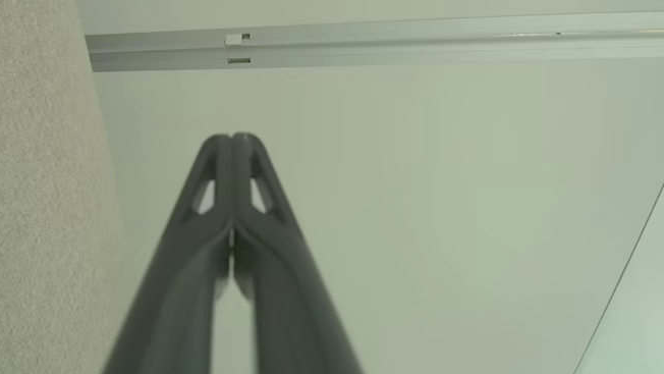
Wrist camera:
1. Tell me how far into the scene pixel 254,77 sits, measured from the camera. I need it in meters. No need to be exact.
~0.76 meters
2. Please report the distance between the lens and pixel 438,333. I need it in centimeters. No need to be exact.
~120 centimeters
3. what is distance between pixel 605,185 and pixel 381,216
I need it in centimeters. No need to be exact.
~38 centimeters
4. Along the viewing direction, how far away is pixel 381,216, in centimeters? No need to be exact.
~97 centimeters
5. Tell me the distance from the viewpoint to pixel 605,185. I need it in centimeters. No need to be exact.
~98 centimeters
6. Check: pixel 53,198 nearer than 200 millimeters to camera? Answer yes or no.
No
